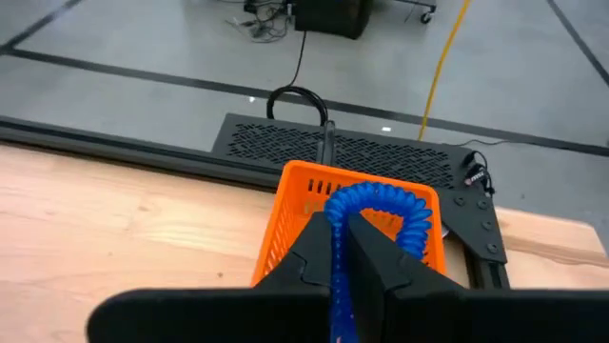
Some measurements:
Operator: Say whether the spot at (567, 230) sits closer to the lens than the orange basket at (284, 206) does. Return a boolean.
Robot: false
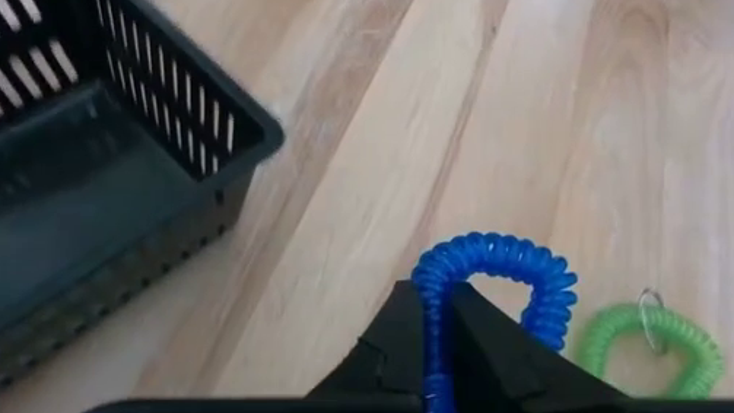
Operator: Say whether the spot at (463, 25) sits closer to the lens than the black basket at (50, 175) does. Return a boolean.
Robot: false
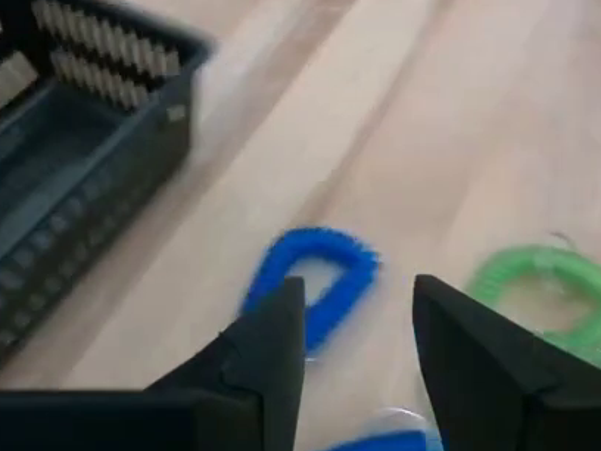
Operator: Say whether the spot at (444, 171) sits closer to the lens than the green coil at (559, 292) does. Return a boolean.
Robot: false
